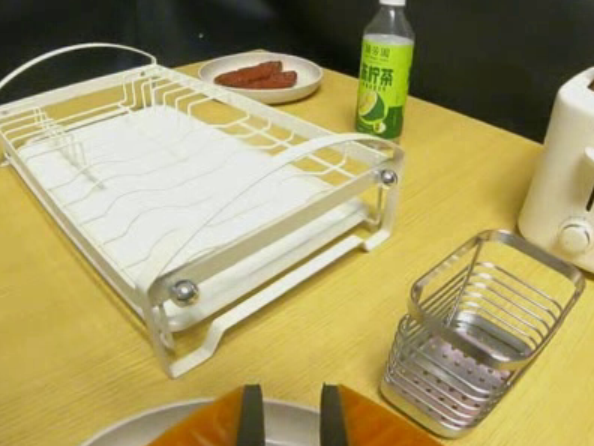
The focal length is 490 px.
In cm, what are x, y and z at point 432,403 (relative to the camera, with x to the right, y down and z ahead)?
(7.5, 11.5, 24.8)

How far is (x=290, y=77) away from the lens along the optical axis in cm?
71.3

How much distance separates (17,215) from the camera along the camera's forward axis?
43.1cm

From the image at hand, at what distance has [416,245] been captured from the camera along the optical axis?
1.365 feet

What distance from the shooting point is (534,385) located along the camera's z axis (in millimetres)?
284

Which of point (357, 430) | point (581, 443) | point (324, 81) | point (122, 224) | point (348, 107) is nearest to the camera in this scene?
point (357, 430)

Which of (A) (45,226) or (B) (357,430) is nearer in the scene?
(B) (357,430)

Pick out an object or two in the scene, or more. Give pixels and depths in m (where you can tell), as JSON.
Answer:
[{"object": "white dish rack", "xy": [188, 192], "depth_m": 0.452}, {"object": "green bottle", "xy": [387, 66], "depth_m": 0.498}, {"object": "wire basket", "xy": [480, 331]}, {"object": "wooden table", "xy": [0, 341], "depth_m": 0.298}]

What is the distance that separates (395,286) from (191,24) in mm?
930

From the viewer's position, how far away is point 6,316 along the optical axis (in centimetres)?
32.0

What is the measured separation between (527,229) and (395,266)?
0.134m

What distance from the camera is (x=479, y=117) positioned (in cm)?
71.8

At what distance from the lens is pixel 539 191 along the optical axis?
15.24 inches

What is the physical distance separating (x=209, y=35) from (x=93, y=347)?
916 mm

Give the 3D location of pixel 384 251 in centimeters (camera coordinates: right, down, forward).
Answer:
(7.4, 2.8, 40.8)

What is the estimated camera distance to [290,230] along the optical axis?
1.060 ft

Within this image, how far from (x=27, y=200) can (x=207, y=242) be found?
21.9 cm

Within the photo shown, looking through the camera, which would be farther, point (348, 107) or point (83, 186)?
point (348, 107)
